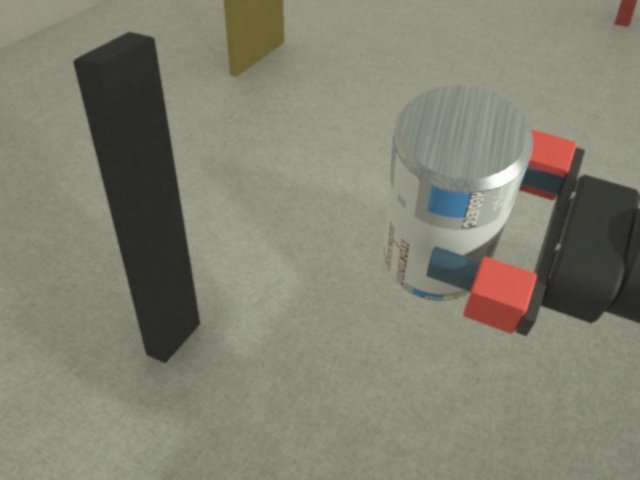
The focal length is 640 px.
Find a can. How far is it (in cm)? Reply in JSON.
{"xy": [451, 181], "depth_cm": 28.9}
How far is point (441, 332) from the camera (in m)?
1.468
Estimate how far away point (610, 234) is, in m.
0.314
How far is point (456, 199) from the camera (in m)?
0.295
